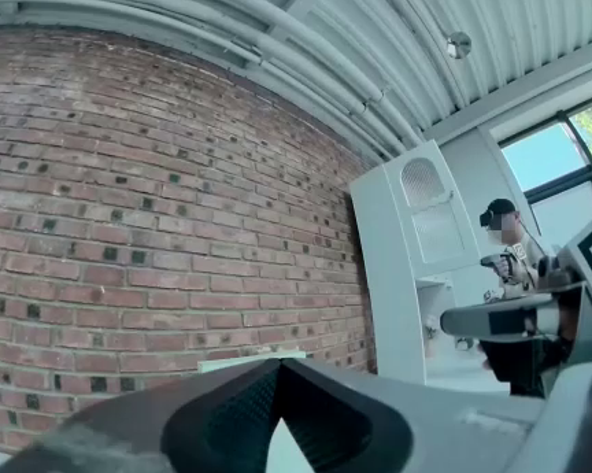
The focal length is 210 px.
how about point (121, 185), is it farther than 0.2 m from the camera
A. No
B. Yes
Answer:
B.
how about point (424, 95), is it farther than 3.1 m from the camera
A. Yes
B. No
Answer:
B.
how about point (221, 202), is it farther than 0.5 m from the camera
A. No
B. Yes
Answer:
B.
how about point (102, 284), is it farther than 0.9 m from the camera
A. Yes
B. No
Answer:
B.
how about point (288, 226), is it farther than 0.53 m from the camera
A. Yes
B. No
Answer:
A.
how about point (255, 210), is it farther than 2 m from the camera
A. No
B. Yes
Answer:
A.
